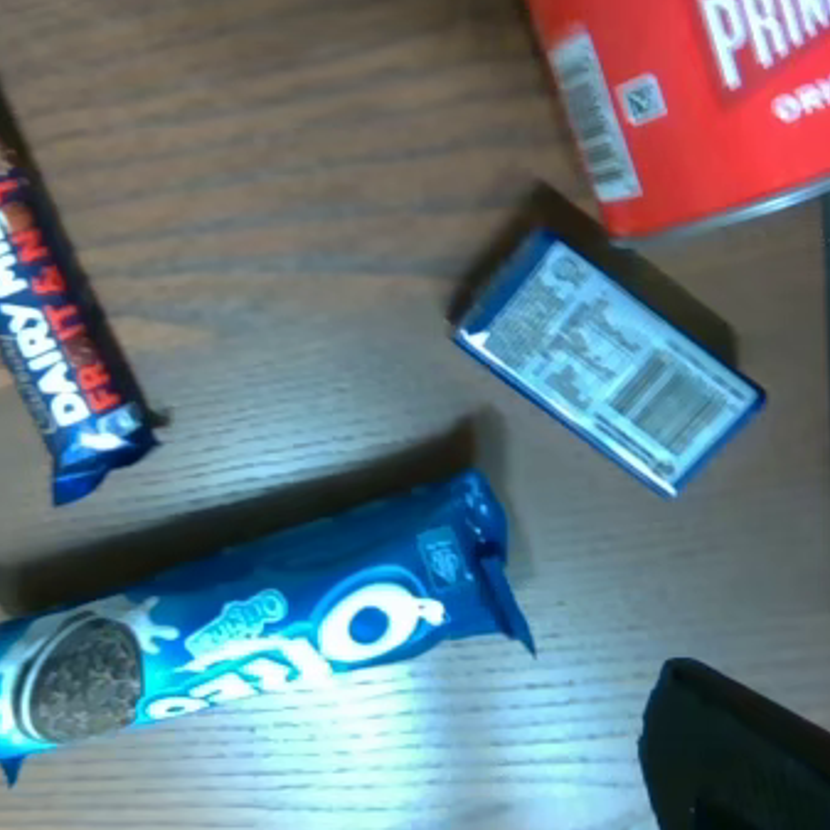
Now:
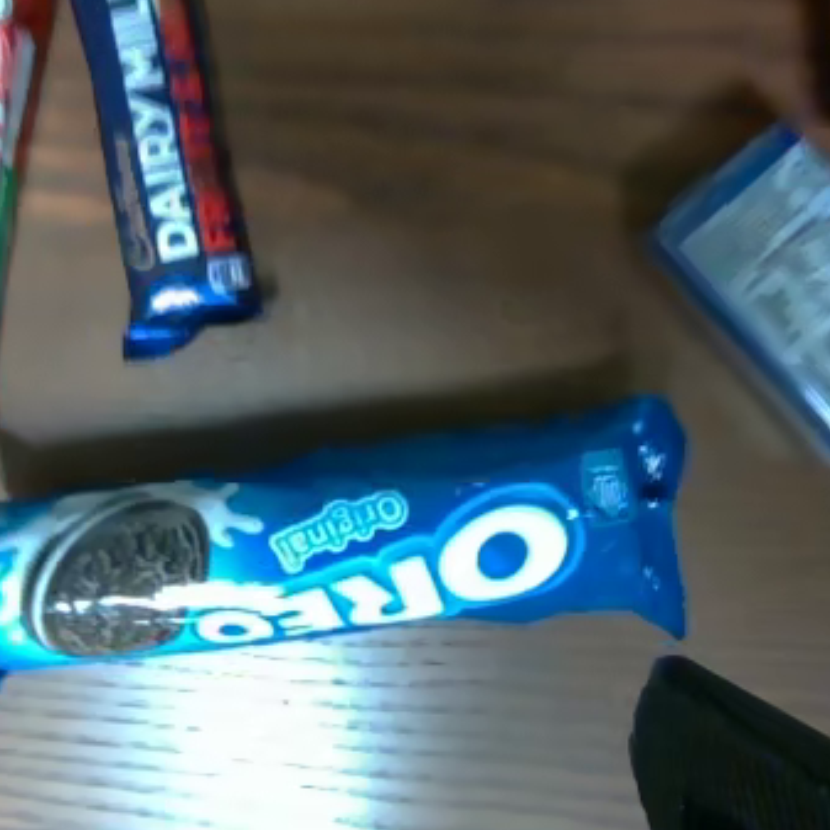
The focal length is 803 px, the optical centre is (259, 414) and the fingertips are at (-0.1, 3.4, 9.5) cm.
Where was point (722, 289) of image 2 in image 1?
[518, 373]
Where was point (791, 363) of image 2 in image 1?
[588, 424]
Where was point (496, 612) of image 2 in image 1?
[376, 662]
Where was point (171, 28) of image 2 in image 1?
[22, 235]
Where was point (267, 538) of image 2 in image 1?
[183, 641]
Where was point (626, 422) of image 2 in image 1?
[456, 498]
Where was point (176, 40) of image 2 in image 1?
[28, 244]
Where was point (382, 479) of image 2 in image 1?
[268, 576]
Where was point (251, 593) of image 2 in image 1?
[180, 683]
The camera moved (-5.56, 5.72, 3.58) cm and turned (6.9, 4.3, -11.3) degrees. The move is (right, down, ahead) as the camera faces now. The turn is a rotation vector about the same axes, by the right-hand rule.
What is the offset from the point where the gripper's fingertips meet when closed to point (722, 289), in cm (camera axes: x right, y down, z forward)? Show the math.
Match in image 1: (518, 373)
Lens distortion: small
With the camera's turn undone = (518, 373) rotated by (-6.9, -4.3, 11.3) degrees = (448, 514)
Disparity in x = 448 - 722 = -274 px
Pixels from centre = 448 - 259 = 189 px
Depth = (focal length × move right - pixels from centre × move ahead) / disparity = (803 × (-5.56) - 189 × 3.58) / (-274) = (-4464.68 - 676.62) / (-274) = -5141.3 / (-274) = 18.8 cm
Right of the camera ≈ 11.0 cm
Down from the camera ≈ -3.0 cm
Offset = (right, down, depth) - fingertips = (11.0, -3.0, 18.8) - (-0.1, 3.4, 9.5) = (11.1, -6.4, 9.3) cm
If I closed now, would that point be between the fingertips? no
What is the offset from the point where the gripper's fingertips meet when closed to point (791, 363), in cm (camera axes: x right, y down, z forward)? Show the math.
Match in image 1: (588, 424)
Lens distortion: small
With the camera's turn undone = (588, 424) rotated by (-6.9, -4.3, 11.3) degrees = (506, 577)
Disparity in x = 506 - 791 = -285 px
Pixels from centre = 506 - 259 = 247 px
Depth = (focal length × move right - pixels from centre × move ahead) / disparity = (803 × (-5.56) - 247 × 3.58) / (-285) = (-4464.68 - 884.26) / (-285) = -5348.94 / (-285) = 18.8 cm
Right of the camera = (x - centre x) × depth / focal length = (791 - 259) × 18.8 / 803 = 12.5 cm
Down from the camera = (y - centre y) × depth / focal length = (363 - 414) × 18.8 / 803 = -1.2 cm
Offset = (right, down, depth) - fingertips = (12.5, -1.2, 18.8) - (-0.1, 3.4, 9.5) = (12.6, -4.6, 9.3) cm
If I closed now, would that point be between the fingertips? no
